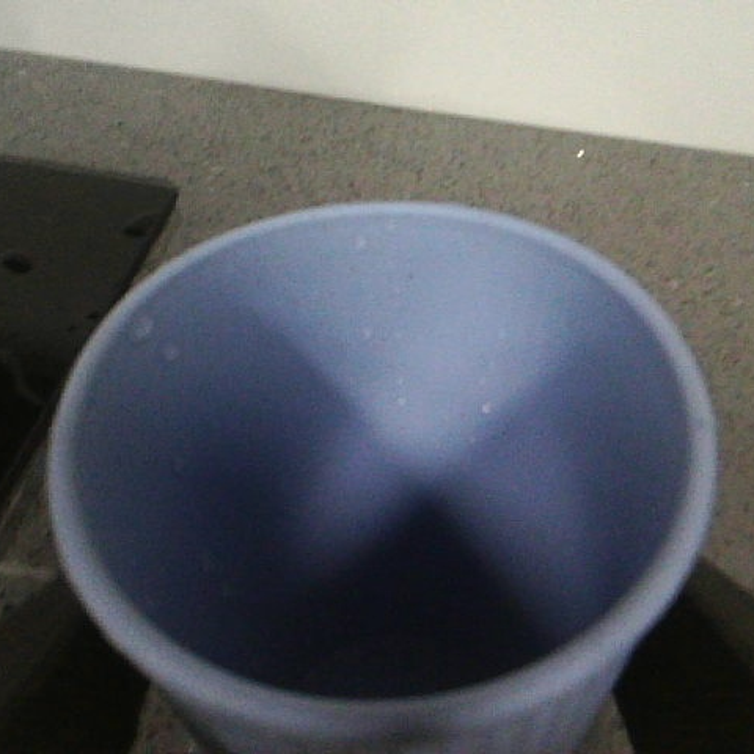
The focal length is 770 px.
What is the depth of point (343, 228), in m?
0.115
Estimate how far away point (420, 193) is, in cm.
34.7
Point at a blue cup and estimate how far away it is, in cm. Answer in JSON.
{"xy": [382, 454], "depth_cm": 14.3}
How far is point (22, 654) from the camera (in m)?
0.077
